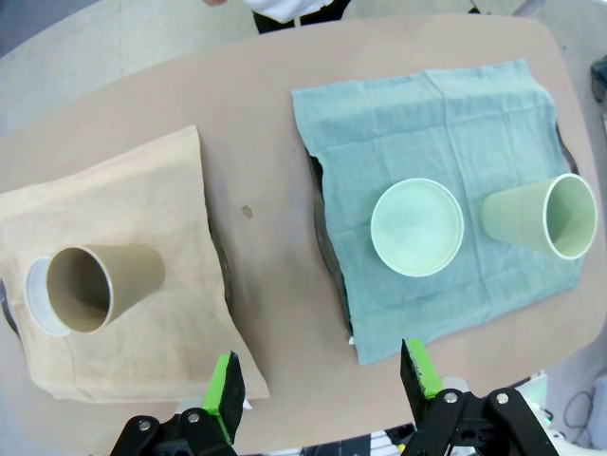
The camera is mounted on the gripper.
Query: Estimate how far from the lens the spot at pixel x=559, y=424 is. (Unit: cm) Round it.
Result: Roughly 133 cm.
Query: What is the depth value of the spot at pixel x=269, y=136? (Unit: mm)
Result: The camera is 426 mm from the spot at pixel x=269, y=136.
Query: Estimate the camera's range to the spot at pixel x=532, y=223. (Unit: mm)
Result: Depth: 273 mm.
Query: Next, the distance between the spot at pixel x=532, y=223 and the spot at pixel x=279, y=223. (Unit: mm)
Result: roughly 293 mm
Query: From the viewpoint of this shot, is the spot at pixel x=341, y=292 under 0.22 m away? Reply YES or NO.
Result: NO.
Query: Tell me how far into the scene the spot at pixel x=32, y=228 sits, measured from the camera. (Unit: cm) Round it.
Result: Maybe 37 cm.
